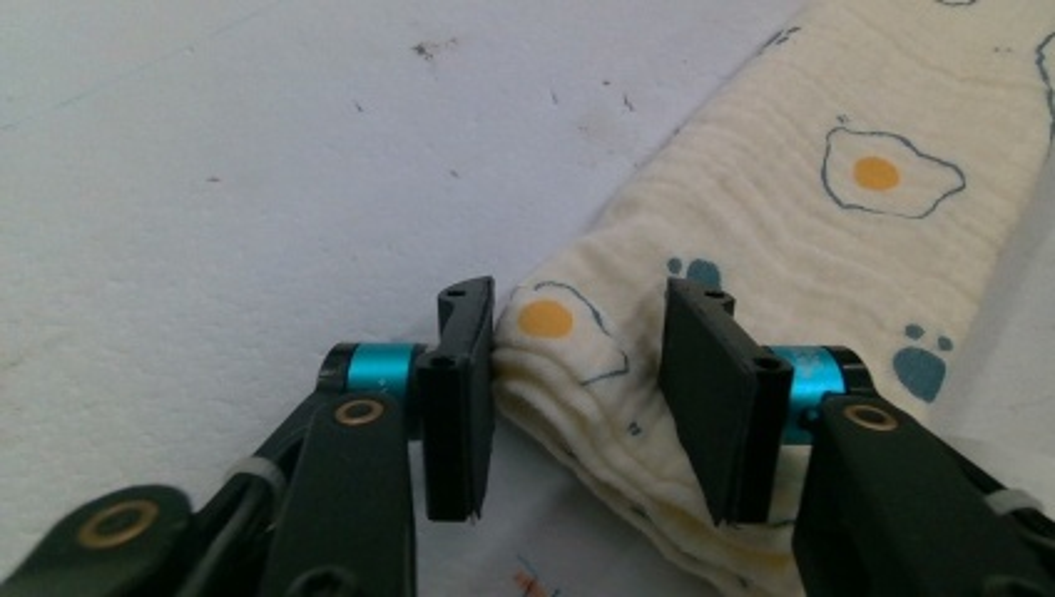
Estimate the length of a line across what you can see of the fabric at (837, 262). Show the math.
Real size ≈ 7.1 cm
Endpoints: (672, 141), (954, 348)
Size in pixels = √((954 − 672)² + (348 − 141)²) = 350 px
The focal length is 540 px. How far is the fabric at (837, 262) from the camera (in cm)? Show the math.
Depth = focal length × real size ÷ size in pixels = 540 × 7.1 ÷ 350 = 11.0 cm
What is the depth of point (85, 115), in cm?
12.7
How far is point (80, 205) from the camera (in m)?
0.116
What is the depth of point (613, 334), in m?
0.092
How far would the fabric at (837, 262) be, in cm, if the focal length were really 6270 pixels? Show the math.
Depth = focal length × real size ÷ size in pixels = 6270 × 7.1 ÷ 350 = 127.2 cm
